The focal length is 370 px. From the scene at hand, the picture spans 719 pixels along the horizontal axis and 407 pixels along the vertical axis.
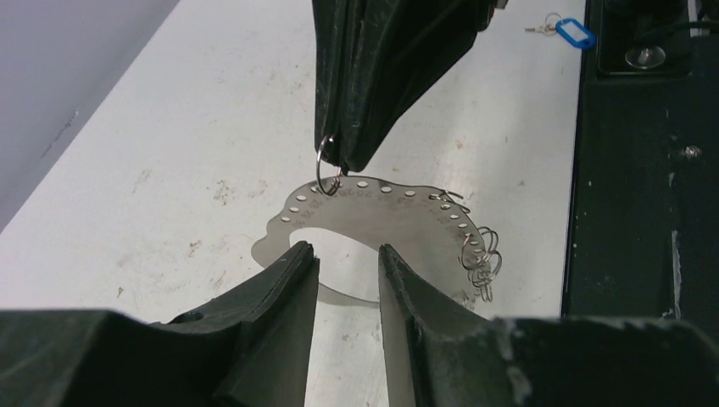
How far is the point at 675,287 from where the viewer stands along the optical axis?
0.246 meters

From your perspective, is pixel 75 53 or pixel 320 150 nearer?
pixel 320 150

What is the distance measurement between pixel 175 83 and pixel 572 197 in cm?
56.8

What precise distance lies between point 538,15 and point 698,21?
13.9cm

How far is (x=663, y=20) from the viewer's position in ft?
1.128

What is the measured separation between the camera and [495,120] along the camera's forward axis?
0.356 metres

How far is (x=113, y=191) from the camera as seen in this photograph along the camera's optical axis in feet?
1.590

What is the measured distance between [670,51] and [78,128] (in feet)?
2.589

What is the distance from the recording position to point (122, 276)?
0.405 meters

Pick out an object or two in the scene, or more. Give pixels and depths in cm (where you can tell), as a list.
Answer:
- keyring [381, 216]
- blue tag [576, 35]: 37.4 cm

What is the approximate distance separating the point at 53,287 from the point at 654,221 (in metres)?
0.610

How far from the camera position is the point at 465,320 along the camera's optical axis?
7.3cm

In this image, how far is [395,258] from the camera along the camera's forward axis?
121 millimetres

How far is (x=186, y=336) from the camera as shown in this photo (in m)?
0.043

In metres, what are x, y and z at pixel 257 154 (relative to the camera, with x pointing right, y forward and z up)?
(-0.118, 0.434, 0.063)

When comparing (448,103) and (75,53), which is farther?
(75,53)

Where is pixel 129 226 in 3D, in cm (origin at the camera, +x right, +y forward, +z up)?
(-27.7, 44.2, -2.3)

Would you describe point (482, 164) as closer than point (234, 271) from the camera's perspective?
Yes
